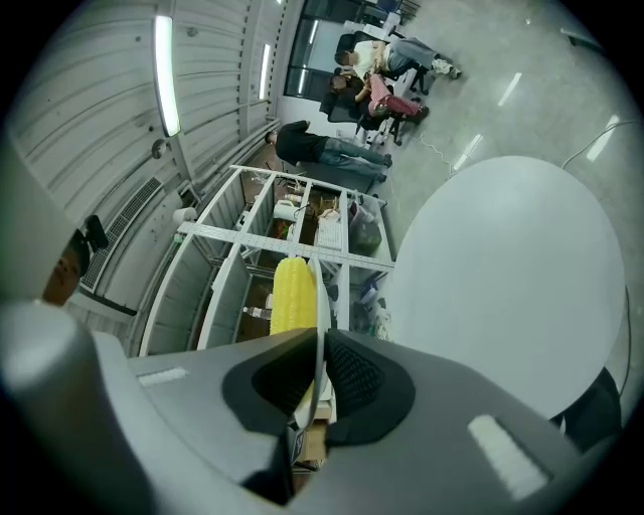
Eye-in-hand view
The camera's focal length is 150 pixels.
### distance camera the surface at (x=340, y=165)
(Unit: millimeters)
About 1775 mm

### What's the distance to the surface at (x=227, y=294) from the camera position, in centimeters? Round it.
About 97 cm

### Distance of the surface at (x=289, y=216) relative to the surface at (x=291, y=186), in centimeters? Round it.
About 42 cm

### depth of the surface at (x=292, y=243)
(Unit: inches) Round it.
About 44 in

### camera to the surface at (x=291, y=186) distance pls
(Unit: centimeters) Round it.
About 157 cm

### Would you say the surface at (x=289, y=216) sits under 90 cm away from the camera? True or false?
False

